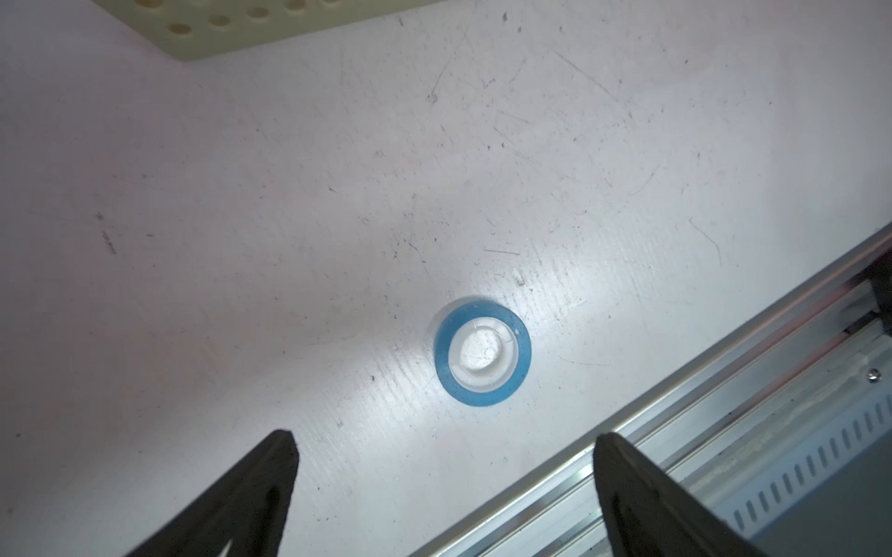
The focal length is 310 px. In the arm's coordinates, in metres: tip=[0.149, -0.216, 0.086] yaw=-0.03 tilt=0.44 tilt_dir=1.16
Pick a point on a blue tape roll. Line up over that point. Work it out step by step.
Blue tape roll: pixel (481, 308)
Spot straight below the gripper: (423, 363)
Error right in the image ≈ 0.030 m
Error up in the image ≈ 0.029 m
Image right, in the arm's axes = (cos(yaw), sin(yaw)) = (cos(-0.03), sin(-0.03)) = (1.000, -0.030)
Image up, in the arm's axes = (-sin(yaw), cos(yaw)) = (0.030, 1.000)
Move = error right · image right + error up · image up = 0.030 · (1.000, -0.030) + 0.029 · (0.030, 1.000) = (0.031, 0.028) m
Goal = tip + move = (0.149, -0.216) + (0.031, 0.028) = (0.180, -0.188) m
Length of the move = √(0.031² + 0.028²) = 0.042 m
Lined up to begin with (within 0.02 m)? 0.042 ≥ 0.02, so no
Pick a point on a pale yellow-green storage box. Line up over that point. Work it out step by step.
Pale yellow-green storage box: pixel (193, 29)
Spot straight below the gripper: (423, 363)
Error right in the image ≈ -0.092 m
Error up in the image ≈ 0.138 m
Image right, in the arm's axes = (cos(yaw), sin(yaw)) = (cos(-0.03), sin(-0.03)) = (1.000, -0.030)
Image up, in the arm's axes = (-sin(yaw), cos(yaw)) = (0.030, 1.000)
Move = error right · image right + error up · image up = -0.092 · (1.000, -0.030) + 0.138 · (0.030, 1.000) = (-0.088, 0.141) m
Goal = tip + move = (0.149, -0.216) + (-0.088, 0.141) = (0.061, -0.075) m
Length of the move = √((-0.088)² + 0.141²) = 0.166 m
Lined up to begin with (within 0.02 m)? 0.166 ≥ 0.02, so no
